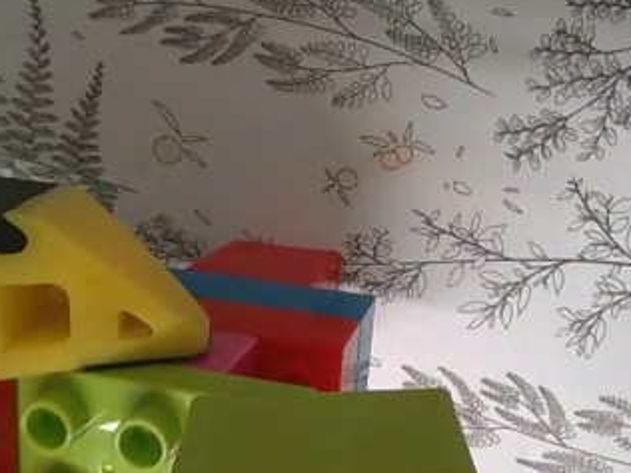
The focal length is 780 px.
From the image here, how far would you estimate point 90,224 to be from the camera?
0.130 m

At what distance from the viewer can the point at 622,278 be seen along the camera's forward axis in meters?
0.203

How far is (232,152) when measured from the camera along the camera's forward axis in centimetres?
22.0

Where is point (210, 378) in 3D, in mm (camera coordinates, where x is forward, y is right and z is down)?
(124, -17, 23)

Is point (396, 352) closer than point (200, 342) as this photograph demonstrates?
No

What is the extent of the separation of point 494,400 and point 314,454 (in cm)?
14.7

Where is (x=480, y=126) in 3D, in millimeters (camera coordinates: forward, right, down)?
(203, 43, -28)

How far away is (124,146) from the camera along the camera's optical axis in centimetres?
22.7

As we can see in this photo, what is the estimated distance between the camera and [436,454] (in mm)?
81

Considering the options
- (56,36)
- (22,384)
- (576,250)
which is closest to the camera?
(22,384)

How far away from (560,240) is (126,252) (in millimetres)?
120

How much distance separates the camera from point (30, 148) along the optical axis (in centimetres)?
23.4

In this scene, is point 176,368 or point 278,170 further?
point 278,170

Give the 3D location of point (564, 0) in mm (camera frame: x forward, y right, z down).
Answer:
(193, 61, -57)

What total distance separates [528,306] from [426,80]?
6.6cm

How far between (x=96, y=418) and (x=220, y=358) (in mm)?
23

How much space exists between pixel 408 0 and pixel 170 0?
65 millimetres

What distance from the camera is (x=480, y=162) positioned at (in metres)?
0.205

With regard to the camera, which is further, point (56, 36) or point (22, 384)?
point (56, 36)

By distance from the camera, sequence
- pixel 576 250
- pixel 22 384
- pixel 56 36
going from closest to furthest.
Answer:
pixel 22 384 < pixel 576 250 < pixel 56 36

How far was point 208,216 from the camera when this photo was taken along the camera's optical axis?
0.225m

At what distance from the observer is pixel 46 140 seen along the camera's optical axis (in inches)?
9.13

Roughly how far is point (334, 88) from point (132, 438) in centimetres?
11.9
